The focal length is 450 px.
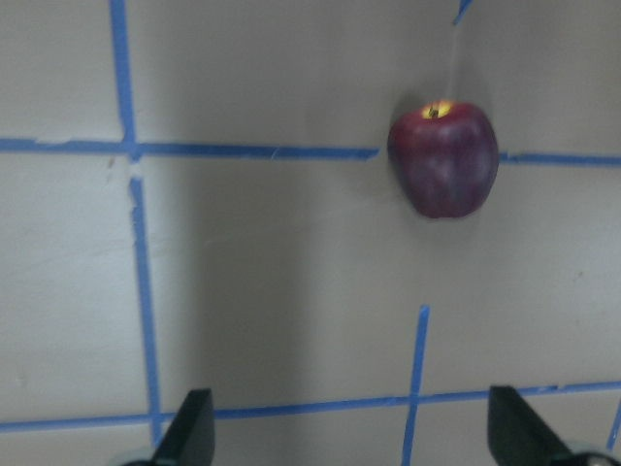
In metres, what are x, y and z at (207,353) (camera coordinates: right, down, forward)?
(-0.091, 0.102, 0.387)

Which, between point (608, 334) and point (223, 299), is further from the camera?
point (608, 334)

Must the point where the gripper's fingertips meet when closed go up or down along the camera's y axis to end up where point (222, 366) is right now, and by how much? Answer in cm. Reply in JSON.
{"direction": "down", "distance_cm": 5.8}

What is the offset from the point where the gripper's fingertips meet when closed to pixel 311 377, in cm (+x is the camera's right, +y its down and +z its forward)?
(-1.3, 7.2, 25.1)

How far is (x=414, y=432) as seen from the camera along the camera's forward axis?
0.45m

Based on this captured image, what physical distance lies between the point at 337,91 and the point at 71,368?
0.31 meters

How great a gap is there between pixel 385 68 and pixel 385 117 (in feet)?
0.12

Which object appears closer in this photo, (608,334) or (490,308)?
(490,308)

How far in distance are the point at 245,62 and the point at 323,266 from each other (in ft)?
0.56

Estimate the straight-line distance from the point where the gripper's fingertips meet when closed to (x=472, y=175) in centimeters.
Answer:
19.5

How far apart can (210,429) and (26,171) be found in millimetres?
268

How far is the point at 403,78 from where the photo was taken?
34.0 cm

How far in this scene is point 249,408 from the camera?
0.41 meters

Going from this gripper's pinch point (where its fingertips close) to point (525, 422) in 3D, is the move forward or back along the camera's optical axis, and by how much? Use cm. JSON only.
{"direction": "back", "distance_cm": 4.0}

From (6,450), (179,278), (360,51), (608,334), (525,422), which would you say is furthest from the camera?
(608,334)

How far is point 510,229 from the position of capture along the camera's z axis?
15.55 inches

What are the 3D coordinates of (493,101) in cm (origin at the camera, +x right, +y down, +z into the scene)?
(14.3, -10.6, 35.6)

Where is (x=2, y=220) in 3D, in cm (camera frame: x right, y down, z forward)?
(-22.6, -1.0, 32.7)

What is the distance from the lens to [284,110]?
33.3 cm

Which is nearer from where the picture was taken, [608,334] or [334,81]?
[334,81]

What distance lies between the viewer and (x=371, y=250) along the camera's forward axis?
380 millimetres

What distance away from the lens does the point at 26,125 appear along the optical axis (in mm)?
310

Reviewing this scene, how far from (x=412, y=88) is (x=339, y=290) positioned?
17.4 cm

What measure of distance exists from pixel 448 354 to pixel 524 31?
284 millimetres

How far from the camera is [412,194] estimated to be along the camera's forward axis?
1.057 ft

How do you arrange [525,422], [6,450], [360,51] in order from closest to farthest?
[525,422]
[360,51]
[6,450]

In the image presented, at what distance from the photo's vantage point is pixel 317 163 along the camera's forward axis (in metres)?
0.35
